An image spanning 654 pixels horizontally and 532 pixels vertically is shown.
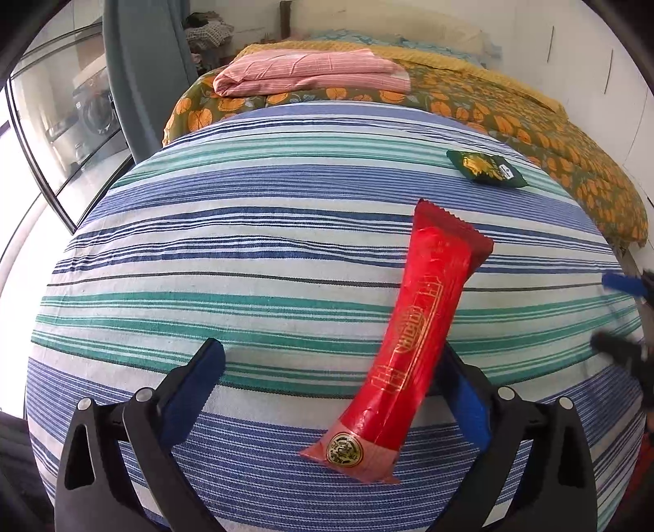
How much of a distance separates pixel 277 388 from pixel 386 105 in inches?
16.10

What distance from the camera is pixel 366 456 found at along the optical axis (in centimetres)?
6.6

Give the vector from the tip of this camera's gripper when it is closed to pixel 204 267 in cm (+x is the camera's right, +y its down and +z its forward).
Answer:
(-7.4, -3.8, 0.9)

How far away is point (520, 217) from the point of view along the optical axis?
0.573 ft

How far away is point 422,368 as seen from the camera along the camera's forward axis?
0.246ft

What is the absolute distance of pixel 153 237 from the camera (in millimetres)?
157

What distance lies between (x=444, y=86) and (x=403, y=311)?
61.5cm

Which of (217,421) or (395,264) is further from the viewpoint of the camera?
(395,264)

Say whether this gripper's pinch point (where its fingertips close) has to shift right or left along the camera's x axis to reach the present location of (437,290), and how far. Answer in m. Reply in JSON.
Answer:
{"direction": "right", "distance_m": 0.041}

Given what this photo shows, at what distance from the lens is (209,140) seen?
25.0cm

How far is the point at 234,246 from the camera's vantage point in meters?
0.149

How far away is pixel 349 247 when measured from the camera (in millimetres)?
149

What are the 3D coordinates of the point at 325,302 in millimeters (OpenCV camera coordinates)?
(0, 15, 127)

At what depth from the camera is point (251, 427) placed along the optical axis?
0.091m

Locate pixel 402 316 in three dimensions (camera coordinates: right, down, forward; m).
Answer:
(0.027, 0.016, 0.087)

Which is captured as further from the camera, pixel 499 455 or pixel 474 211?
pixel 474 211

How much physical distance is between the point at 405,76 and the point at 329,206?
0.366 meters

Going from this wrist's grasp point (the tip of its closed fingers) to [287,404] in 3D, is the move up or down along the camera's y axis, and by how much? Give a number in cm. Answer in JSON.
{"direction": "down", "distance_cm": 2.3}

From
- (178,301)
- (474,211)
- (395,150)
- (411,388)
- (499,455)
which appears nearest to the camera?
(499,455)

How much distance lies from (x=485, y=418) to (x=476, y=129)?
0.458 meters

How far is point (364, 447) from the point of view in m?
0.067

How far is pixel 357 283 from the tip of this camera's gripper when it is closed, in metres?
0.034

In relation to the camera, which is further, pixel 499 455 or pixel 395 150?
pixel 395 150

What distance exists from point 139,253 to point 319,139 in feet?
0.659

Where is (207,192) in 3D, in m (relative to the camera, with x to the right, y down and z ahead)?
(-0.099, -0.067, 0.184)

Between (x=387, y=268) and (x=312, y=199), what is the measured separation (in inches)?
3.00

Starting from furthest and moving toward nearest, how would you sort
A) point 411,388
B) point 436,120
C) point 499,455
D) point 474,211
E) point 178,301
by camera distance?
point 436,120
point 474,211
point 178,301
point 411,388
point 499,455
